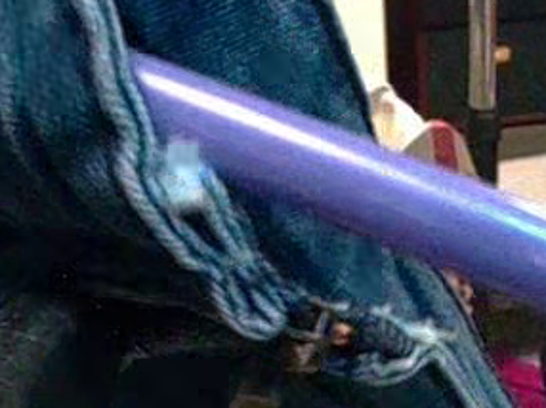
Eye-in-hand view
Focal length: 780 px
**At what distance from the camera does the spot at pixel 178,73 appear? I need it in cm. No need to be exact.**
7 centimetres

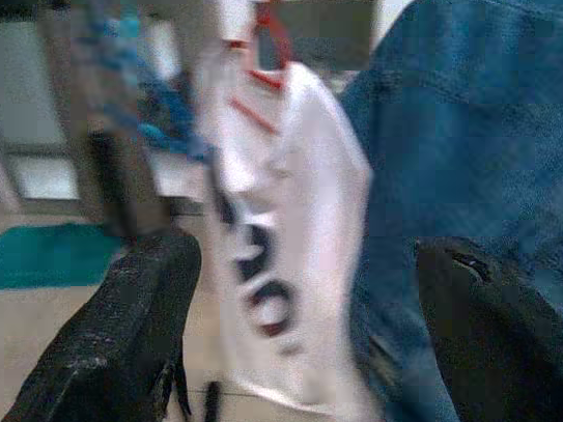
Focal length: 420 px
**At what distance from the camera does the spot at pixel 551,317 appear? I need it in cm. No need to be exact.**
7 centimetres

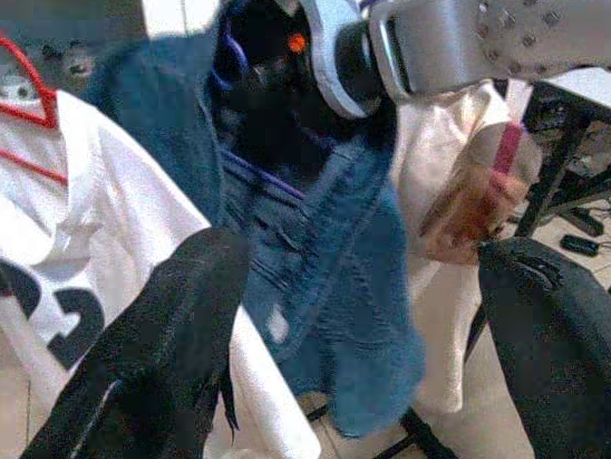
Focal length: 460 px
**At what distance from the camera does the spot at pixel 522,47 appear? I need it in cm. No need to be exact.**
19 centimetres

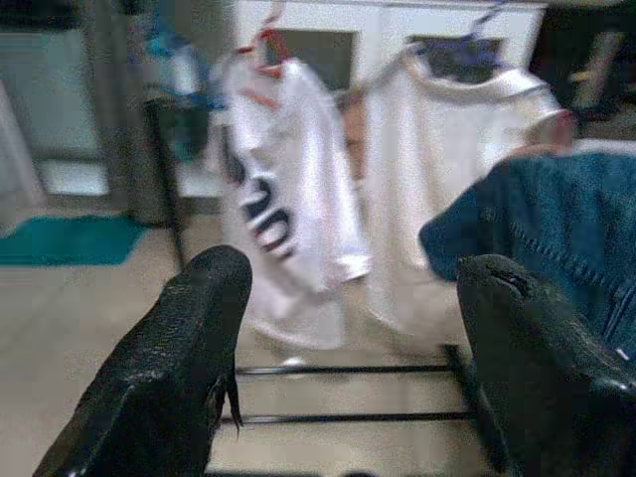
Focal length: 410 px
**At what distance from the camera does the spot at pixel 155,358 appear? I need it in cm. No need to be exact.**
6 centimetres

